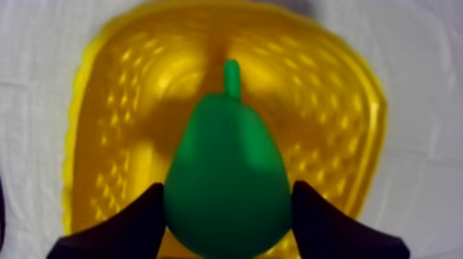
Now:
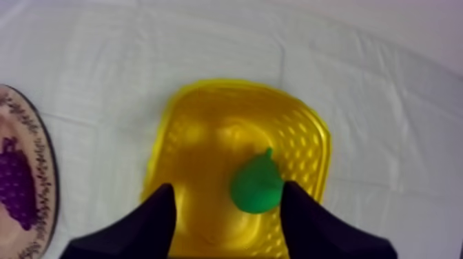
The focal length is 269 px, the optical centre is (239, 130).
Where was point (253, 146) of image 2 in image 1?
[253, 96]
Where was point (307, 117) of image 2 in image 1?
[349, 66]
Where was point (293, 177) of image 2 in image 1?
[313, 155]
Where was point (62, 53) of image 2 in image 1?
out of view
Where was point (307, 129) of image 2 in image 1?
[344, 83]
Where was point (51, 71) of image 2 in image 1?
out of view
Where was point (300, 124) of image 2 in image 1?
[332, 73]
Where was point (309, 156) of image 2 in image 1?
[343, 128]
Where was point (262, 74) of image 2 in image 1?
out of view
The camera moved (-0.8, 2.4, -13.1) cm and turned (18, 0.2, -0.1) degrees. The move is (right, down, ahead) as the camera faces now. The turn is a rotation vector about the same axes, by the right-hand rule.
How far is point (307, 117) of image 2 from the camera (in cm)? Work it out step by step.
In image 1: (349, 66)
Lens distortion: too large to triangulate
Depth: about 28.4 cm
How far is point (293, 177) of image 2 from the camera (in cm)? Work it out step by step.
In image 1: (313, 155)
Lens distortion: small
Corrected for the turn = (313, 155) rotated by (-18, -0.2, 0.1) degrees = (318, 246)
Disparity in y = 246 - 177 = 69 px
Pixels from centre = 246 - 130 = 116 px
Depth = (focal length * move down - pixels from centre * move ahead) / disparity = (269 * 2.4 - 116 * (-13.1)) / 69 = (645.6 - (-1519.6)) / 69 = 2165.2 / 69 = 31.4 cm
